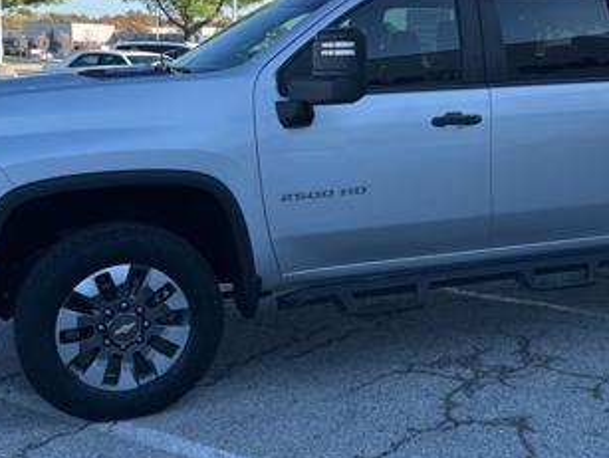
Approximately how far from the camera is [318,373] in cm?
473

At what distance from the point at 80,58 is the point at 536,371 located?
14731mm

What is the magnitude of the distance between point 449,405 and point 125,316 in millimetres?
1513

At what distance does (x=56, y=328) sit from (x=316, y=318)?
2082 mm

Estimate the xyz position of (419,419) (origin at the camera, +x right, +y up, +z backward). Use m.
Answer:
(0.52, -0.85, -4.08)

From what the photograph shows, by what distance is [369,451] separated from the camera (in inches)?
149

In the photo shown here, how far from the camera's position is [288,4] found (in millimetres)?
4716

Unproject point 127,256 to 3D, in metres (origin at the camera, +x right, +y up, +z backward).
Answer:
(-0.75, -0.12, -4.00)

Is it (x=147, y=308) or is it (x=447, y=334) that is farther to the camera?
(x=447, y=334)

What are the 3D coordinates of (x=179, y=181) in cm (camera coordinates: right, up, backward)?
(-53, 21, -396)

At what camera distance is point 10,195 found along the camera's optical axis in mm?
3780

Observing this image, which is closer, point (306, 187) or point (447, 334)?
point (306, 187)

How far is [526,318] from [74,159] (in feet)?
9.87

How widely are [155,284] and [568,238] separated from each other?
217cm

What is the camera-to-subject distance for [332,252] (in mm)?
4312

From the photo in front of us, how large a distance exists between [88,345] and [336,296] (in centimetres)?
111

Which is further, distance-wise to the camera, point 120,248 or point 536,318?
point 536,318

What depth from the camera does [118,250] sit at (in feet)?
13.1

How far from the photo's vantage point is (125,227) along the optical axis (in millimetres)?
4064

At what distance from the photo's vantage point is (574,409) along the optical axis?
4.10 m

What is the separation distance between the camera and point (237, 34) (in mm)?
4793
